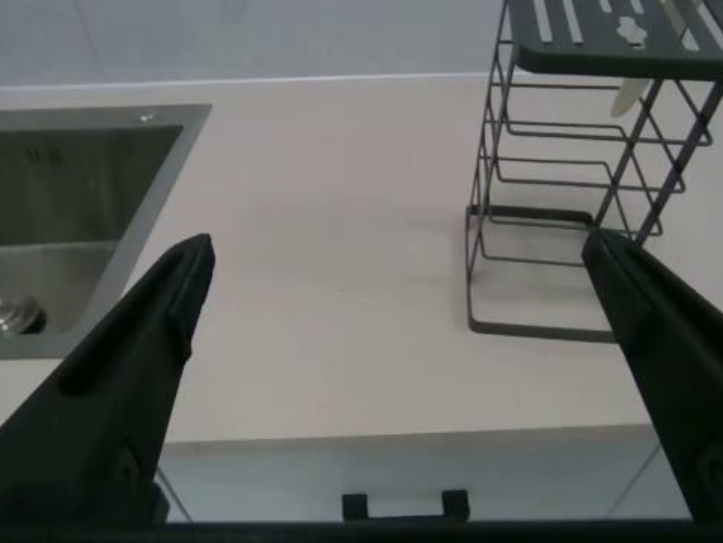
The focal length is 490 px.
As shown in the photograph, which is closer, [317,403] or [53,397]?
[53,397]

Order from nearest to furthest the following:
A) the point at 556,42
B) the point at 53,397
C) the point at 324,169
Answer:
the point at 53,397 < the point at 556,42 < the point at 324,169

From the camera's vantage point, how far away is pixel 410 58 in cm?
70.4

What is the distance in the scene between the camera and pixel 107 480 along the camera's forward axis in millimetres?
72

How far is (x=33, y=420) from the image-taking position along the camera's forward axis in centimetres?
7.2

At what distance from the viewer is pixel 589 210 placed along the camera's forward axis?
455mm

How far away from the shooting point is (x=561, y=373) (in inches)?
12.65

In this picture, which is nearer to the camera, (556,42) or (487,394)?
(556,42)

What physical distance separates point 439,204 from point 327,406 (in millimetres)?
240

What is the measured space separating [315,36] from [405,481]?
0.593 meters

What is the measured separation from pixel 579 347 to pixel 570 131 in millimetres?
333

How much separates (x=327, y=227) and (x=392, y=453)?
213 mm

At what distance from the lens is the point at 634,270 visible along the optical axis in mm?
106

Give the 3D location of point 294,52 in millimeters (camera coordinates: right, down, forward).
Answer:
(-96, -311, 698)

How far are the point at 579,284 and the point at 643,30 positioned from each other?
193 mm

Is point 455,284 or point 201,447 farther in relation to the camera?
point 455,284

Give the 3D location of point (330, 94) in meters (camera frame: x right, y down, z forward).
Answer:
(-0.043, -0.240, 0.668)

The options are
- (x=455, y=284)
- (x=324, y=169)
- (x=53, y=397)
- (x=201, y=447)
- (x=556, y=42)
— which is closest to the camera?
(x=53, y=397)

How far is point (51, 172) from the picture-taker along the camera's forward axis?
641 millimetres

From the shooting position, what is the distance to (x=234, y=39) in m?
0.685

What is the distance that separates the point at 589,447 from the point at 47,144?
685mm

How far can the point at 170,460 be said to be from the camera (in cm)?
30.8

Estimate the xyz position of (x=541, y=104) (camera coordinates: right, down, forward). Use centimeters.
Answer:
(23.1, -21.4, 62.7)
